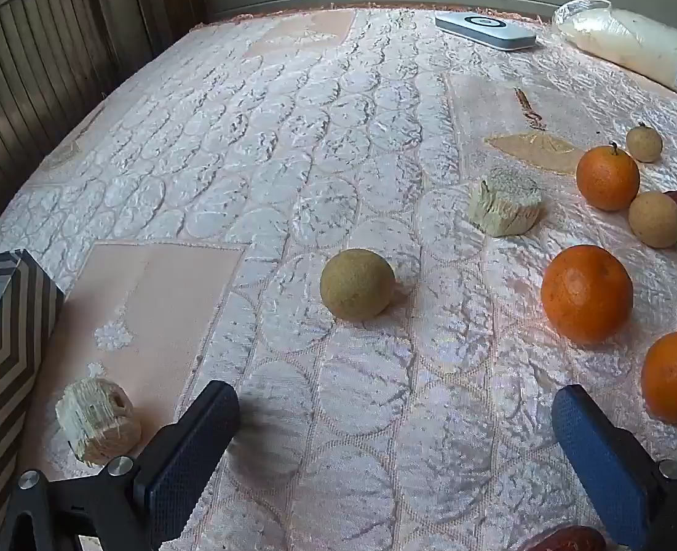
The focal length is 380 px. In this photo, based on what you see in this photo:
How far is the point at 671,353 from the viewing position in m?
0.084

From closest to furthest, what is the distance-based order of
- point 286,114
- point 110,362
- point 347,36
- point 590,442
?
point 590,442, point 110,362, point 286,114, point 347,36

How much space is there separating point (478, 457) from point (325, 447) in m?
0.046

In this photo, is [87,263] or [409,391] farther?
[87,263]

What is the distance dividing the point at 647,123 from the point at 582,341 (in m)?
0.225

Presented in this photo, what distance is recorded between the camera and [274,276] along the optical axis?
0.148 metres

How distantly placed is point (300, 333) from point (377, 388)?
0.109 ft

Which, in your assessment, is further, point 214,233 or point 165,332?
point 214,233

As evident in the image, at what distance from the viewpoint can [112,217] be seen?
0.627ft

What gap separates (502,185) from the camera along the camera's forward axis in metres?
0.141

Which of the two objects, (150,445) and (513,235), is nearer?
(150,445)

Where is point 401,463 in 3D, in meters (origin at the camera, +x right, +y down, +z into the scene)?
(0.017, 0.055, 0.100)

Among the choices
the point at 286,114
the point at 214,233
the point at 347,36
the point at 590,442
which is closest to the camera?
the point at 590,442

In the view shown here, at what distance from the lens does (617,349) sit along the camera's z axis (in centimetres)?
10.8

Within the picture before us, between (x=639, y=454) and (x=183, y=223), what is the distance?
198 mm

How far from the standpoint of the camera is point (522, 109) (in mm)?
211

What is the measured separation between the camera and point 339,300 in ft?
0.394

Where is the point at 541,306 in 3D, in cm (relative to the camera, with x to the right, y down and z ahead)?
(7.4, 1.1, 12.5)

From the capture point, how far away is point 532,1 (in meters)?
0.482

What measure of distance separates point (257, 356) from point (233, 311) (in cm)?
2.2

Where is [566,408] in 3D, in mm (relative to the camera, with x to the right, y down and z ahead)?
(65, 39, 90)

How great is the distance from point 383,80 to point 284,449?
243mm

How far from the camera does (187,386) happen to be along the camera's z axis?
123mm
